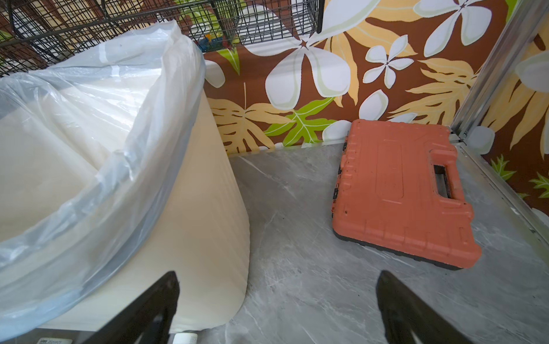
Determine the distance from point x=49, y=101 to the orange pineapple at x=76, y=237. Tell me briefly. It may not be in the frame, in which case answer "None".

None

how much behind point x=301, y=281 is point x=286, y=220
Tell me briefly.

Around 7 centimetres deeper.

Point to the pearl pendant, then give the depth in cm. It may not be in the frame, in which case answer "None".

None

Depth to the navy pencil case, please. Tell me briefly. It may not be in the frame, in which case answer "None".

None

